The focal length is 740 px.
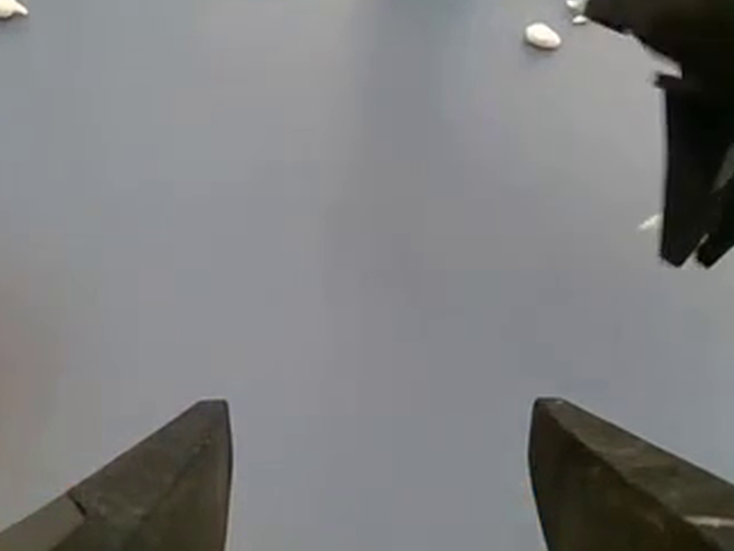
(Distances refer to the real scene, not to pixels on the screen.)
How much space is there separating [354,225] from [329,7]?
0.207 m

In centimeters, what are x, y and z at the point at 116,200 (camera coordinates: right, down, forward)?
(-12.0, -3.6, 34.8)

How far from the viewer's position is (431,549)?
28.2 centimetres

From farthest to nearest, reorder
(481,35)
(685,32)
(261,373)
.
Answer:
(481,35), (261,373), (685,32)

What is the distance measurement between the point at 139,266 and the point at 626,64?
1.417 feet

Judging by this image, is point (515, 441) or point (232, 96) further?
point (232, 96)

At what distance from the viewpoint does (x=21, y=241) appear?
0.317m

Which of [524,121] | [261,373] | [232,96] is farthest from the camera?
[524,121]

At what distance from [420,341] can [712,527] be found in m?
0.280

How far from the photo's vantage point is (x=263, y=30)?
477 mm

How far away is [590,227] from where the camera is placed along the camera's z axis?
444mm

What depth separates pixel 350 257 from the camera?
1.215 ft

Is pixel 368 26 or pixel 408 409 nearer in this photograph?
pixel 408 409

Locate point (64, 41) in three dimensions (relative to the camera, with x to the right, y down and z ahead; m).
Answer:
(-0.172, -0.132, 0.413)

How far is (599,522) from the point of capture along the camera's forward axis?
0.289 feet

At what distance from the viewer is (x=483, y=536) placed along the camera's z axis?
0.962 ft

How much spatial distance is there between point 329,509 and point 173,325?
4.03 inches

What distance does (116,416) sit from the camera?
0.278m

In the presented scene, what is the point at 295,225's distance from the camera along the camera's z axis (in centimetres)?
37.4

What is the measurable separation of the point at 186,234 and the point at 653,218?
290 mm

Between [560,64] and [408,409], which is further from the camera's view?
[560,64]

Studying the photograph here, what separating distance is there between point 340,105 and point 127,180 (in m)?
0.147

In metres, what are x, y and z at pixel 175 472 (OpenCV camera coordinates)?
(-0.020, 0.021, 0.075)
